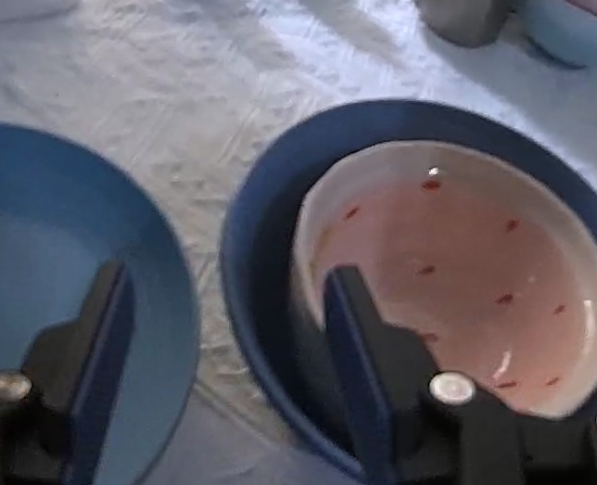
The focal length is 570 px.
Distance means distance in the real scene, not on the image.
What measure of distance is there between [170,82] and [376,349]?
285 millimetres

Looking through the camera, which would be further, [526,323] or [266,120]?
[266,120]

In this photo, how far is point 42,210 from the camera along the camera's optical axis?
0.240 m

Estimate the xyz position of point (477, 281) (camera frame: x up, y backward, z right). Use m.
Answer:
(-0.019, -0.238, 0.078)

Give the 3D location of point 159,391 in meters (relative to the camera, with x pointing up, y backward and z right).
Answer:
(-0.053, -0.190, -0.046)

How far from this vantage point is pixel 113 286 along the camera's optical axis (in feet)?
0.357

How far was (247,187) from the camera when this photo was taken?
186mm

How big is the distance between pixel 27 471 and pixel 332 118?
178 mm

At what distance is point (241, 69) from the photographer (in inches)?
14.17

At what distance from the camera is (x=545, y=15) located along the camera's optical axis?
0.408 m

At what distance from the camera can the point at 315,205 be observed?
19.1 cm

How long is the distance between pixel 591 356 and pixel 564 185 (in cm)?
8.4

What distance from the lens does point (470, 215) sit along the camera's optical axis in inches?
9.18

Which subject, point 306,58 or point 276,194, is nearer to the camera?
point 276,194

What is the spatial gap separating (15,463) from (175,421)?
0.115 m

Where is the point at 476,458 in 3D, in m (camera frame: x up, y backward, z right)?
(-0.031, -0.073, 0.025)

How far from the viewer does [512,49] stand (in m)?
0.446

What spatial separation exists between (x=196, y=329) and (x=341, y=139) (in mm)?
92

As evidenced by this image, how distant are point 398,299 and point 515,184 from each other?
0.227 feet

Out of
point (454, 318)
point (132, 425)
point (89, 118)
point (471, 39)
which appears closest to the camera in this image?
point (132, 425)

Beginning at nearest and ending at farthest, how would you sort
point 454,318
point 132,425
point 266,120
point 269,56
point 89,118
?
point 132,425 → point 454,318 → point 89,118 → point 266,120 → point 269,56

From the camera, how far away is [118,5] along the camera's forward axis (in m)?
0.378

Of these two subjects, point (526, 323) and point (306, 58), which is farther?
point (306, 58)
